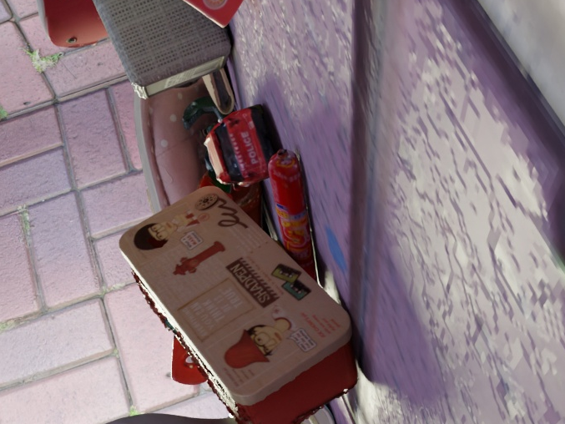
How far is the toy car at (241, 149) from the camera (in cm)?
54.2
